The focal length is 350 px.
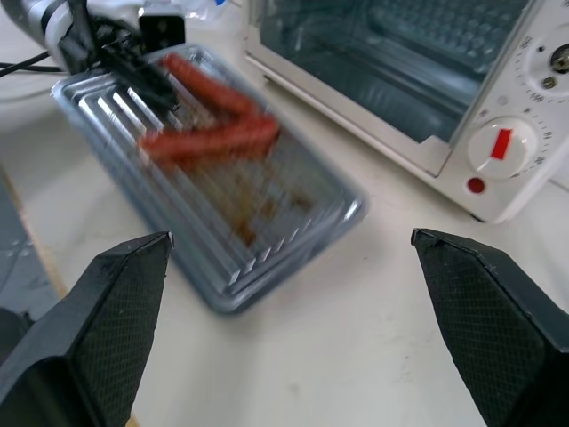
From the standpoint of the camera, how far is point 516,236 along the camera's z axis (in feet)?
0.96

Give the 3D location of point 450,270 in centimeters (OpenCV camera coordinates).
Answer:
(4.1, 1.4, 8.3)

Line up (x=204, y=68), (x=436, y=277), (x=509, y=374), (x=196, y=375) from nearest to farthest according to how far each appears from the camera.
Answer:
(x=509, y=374), (x=436, y=277), (x=196, y=375), (x=204, y=68)

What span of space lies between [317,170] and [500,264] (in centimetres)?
21.5

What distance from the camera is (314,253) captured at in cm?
24.1

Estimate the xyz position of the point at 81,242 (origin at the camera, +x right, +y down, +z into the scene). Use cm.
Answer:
(-15.2, 2.2, 26.7)

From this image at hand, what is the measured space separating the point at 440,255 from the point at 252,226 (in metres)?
0.17

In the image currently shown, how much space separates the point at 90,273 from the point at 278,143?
0.23 metres

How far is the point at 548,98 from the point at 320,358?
218 millimetres

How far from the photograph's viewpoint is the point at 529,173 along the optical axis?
242mm

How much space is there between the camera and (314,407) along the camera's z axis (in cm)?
19.6

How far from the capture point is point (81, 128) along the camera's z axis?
0.25 m

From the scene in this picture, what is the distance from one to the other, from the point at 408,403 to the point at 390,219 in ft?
0.48

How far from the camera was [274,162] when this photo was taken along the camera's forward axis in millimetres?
280

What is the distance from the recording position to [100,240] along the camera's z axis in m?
0.27

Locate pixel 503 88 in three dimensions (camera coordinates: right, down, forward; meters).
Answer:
(0.153, -0.085, 0.236)

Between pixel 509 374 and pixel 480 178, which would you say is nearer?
pixel 509 374

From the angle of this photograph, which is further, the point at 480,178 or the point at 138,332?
the point at 480,178

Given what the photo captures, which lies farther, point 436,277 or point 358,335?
point 358,335

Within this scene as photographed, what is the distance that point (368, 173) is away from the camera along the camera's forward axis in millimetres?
344

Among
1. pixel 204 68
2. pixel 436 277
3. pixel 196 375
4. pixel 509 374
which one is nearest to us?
pixel 509 374

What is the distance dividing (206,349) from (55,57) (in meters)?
0.28

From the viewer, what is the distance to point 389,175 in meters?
0.34
